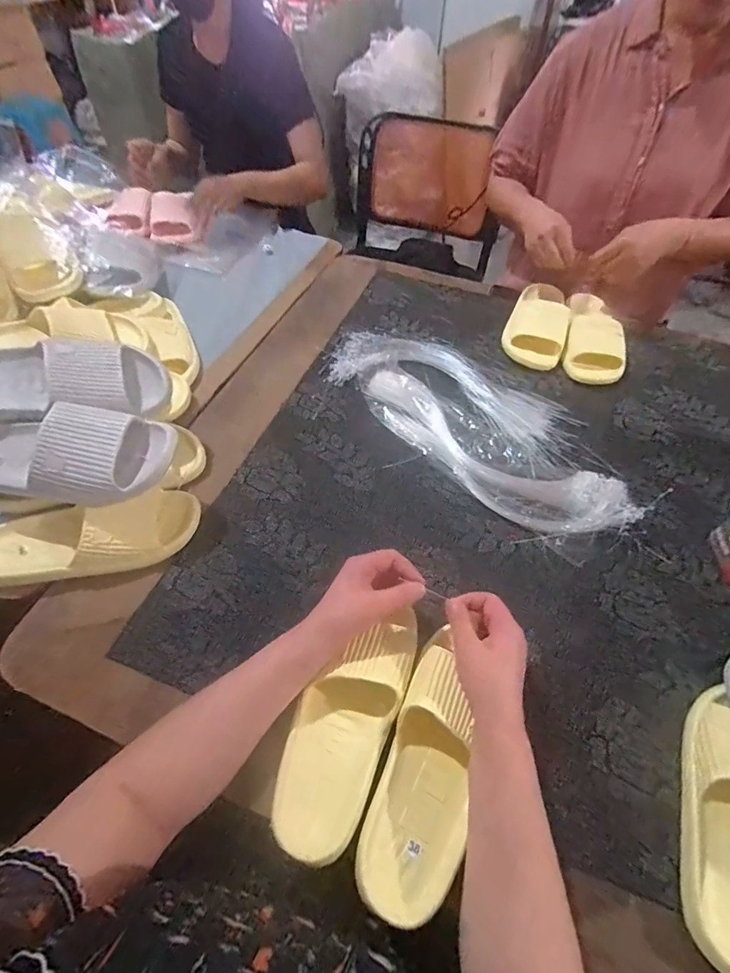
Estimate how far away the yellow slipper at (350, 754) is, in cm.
43.5
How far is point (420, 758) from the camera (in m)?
0.371
